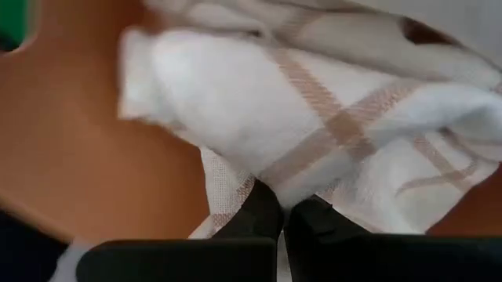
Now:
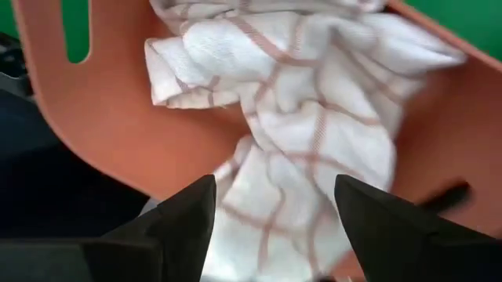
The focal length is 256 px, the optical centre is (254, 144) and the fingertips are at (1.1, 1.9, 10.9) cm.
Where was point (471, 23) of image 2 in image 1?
out of view
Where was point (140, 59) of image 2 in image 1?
[111, 51]
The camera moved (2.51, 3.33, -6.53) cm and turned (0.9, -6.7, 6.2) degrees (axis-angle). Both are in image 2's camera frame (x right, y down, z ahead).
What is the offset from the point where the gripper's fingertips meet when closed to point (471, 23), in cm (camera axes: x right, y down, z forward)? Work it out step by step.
In image 1: out of view, so can't triangulate
Depth by eye ~ 18.2 cm
Right of the camera ~ 15.6 cm
Down from the camera ~ -8.7 cm
Offset = (right, down, depth) - fingertips = (15.6, -8.7, 18.2) - (1.1, 1.9, 10.9) = (14.5, -10.6, 7.3) cm
Would closing now pinch that exact spot? no
